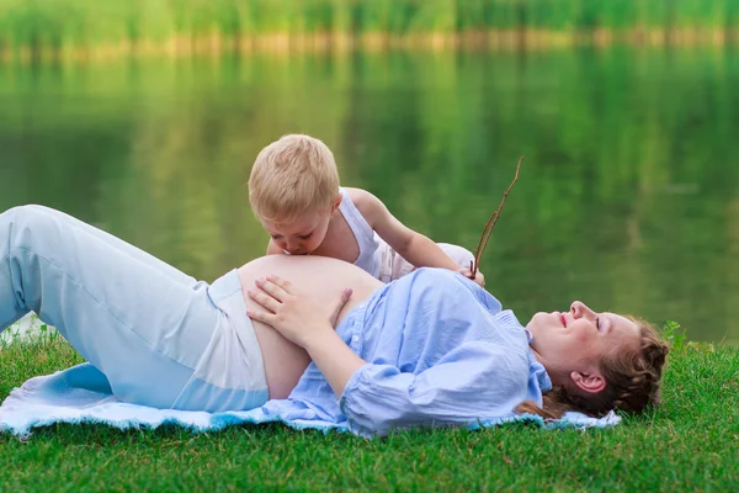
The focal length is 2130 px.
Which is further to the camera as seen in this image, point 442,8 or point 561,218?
point 442,8

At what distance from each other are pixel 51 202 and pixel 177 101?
59.9 feet

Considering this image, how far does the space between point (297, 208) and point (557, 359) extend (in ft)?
3.65

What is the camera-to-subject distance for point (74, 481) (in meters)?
6.04

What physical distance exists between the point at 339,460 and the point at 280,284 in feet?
3.24

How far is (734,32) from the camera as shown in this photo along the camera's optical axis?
68.9 m

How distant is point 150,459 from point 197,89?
43.9 metres

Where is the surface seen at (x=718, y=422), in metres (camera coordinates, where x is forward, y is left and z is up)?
(7.38, -1.21, -0.61)

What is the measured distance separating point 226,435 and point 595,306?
35.3 feet

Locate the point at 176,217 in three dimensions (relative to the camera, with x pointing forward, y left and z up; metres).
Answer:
(25.36, 2.29, 0.34)

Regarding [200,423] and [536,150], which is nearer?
[200,423]

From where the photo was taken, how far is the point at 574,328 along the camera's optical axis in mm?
7406

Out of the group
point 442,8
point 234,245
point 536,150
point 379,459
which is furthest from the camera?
point 442,8

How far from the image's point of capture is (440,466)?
20.4ft

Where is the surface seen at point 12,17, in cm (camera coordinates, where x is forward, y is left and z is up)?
(5959, 997, 639)

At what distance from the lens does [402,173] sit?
99.2 feet

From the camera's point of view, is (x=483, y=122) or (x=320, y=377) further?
(x=483, y=122)

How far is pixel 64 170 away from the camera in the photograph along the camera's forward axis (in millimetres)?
31828

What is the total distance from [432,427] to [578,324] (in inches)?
31.7

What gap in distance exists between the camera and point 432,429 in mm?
6836

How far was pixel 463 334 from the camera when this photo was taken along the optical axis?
23.1 feet

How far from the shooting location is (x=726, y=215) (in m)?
24.6

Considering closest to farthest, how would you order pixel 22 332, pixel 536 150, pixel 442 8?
pixel 22 332
pixel 536 150
pixel 442 8
